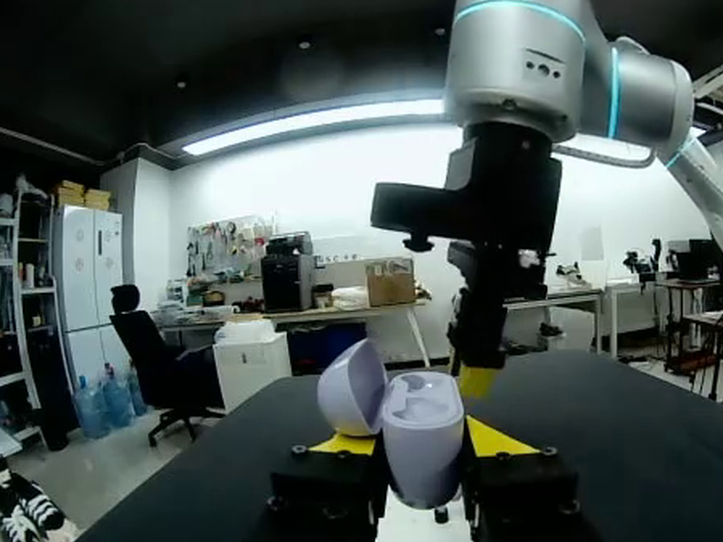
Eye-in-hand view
The spot at <305, 98> or the spot at <301, 29>: which one is nearer the camera?
=> spot at <301, 29>
Distance of the spot at <340, 243> from the lens, in meters? Digits only.
=> 3.20
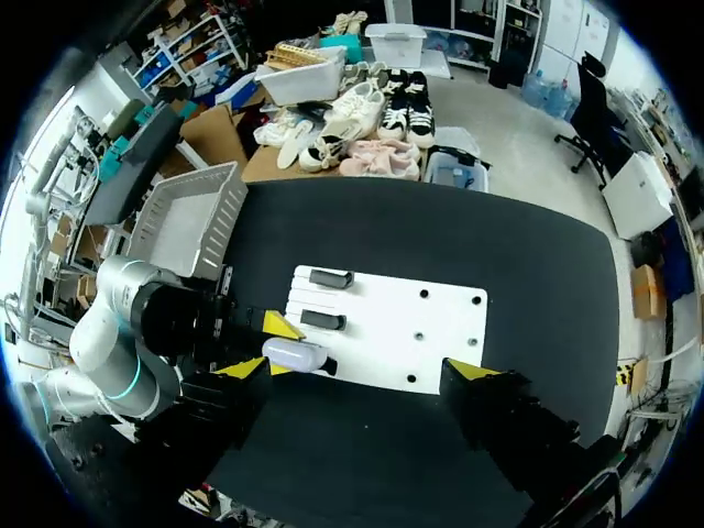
The spot at <248, 102> or the spot at <471, 455>: which one is nearer the camera?
=> spot at <471, 455>
Distance of the spot at <176, 179> from the lens, in meters? Digits only.
=> 0.42
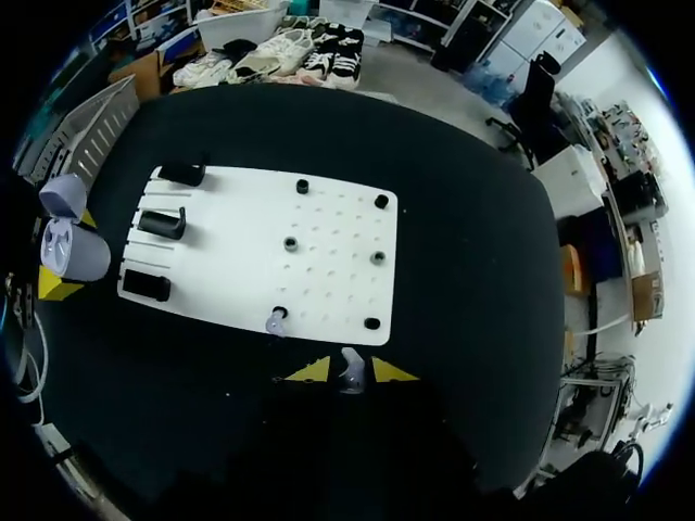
The spot at <340, 332> or the spot at <412, 190>: which one is nearer the camera?
=> spot at <340, 332>
Distance of the spot at <426, 216> from the lens, in meters? Digits only.
=> 0.25
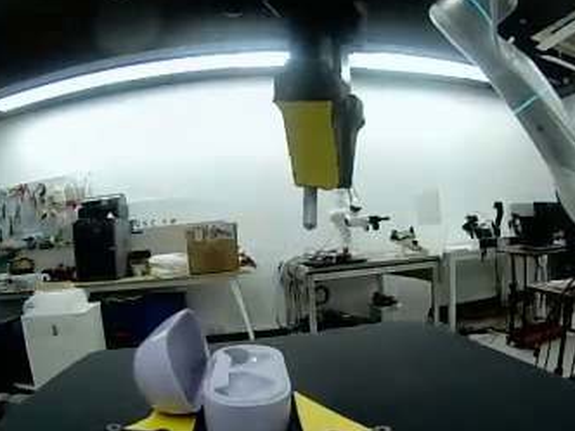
The spot at <527, 357> or the spot at <127, 385>: which one is nearer the camera?
=> spot at <127, 385>
Distance of the spot at <335, 402> from the lens, in meters? Digits only.
=> 0.38
